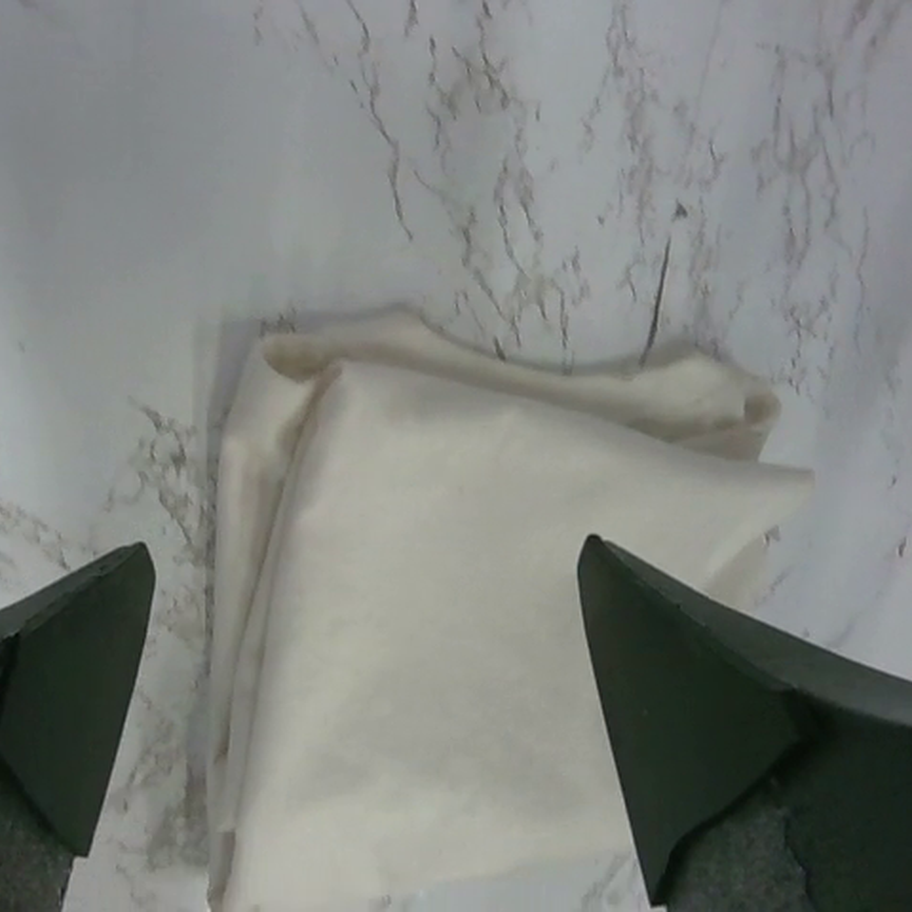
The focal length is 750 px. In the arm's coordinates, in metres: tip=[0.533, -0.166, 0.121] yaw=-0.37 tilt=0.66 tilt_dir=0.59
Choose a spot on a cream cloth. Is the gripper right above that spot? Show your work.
Cream cloth: at (407, 736)
Where the gripper would land: (233, 416)
Gap right in the picture ≈ 0.053 m
Gap up in the picture ≈ -0.128 m
Picture right, in the arm's axes = (cos(yaw), sin(yaw)) = (cos(-0.37), sin(-0.37)) = (0.932, -0.362)
Picture up, in the arm's axes = (-sin(yaw), cos(yaw)) = (0.362, 0.932)
Move = gap right × picture right + gap up × picture up = 0.053 × (0.932, -0.362) + (-0.128) × (0.362, 0.932) = (0.003, -0.138) m
Target = tip + move = (0.533, -0.166) + (0.003, -0.138) = (0.536, -0.304) m
Length of the move = √(0.003² + (-0.138)²) = 0.138 m
Lined up (within 0.02 m)? 0.138 ≥ 0.02, so no
